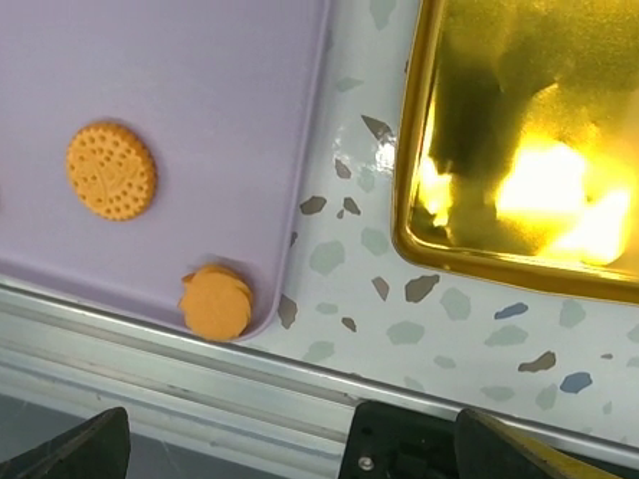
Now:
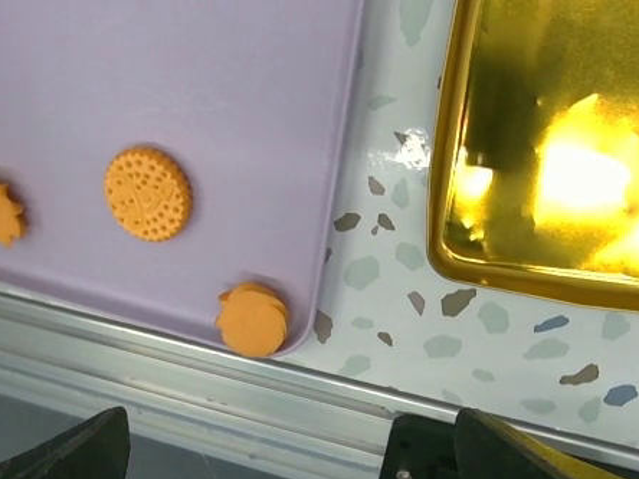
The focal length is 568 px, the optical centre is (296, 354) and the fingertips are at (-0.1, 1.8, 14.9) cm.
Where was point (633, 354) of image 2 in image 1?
[589, 342]
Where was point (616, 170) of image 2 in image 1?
[573, 160]
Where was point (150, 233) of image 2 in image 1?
[113, 212]
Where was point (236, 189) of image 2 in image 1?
[202, 168]
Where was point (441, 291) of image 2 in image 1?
[405, 276]
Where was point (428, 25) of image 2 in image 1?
[396, 8]
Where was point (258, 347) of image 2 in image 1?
[221, 331]
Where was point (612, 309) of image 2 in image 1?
[570, 297]
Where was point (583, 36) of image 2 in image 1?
[546, 25]
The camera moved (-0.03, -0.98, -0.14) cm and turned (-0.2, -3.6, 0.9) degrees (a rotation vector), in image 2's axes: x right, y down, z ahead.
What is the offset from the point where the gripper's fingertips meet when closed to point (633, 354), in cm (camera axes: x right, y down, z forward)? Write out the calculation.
Same point in image 1: (589, 342)
Lens distortion: small, but there's too little parallax to triangulate reliably
Depth ~ 27.0 cm
Right of the camera ~ 16.2 cm
Down from the camera ~ 0.0 cm
From the fingertips = (right, down, depth) - fingertips = (16.2, 0.0, 27.0) - (-0.1, 1.8, 14.9) = (16.3, -1.8, 12.1) cm
Is that point where the fingertips would close? no
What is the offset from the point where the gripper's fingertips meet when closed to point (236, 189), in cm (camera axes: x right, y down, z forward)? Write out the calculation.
Same point in image 1: (202, 168)
Lens distortion: small
With the camera's turn undone = (202, 168) rotated by (0.2, 3.6, -0.9) degrees = (235, 169)
Shift in y = 169 - 189 = -20 px
Pixels from centre = 169 - 354 = -185 px
Depth = (focal length * move down - pixels from centre * move ahead) / shift = (568 * (-0.98) - (-185) * (-0.14)) / (-20) = (-556.64 - 25.9) / (-20) = -582.54 / (-20) = 29.1 cm
Right of the camera = (x - centre x) * depth / focal length = (236 - 296) * 29.1 / 568 = -3.1 cm
Down from the camera = (y - centre y) * depth / focal length = (189 - 354) * 29.1 / 568 = -8.5 cm
From the fingertips = (right, down, depth) - fingertips = (-3.1, -8.5, 29.1) - (-0.1, 1.8, 14.9) = (-3.0, -10.3, 14.2) cm
Is that point where the fingertips would close? no
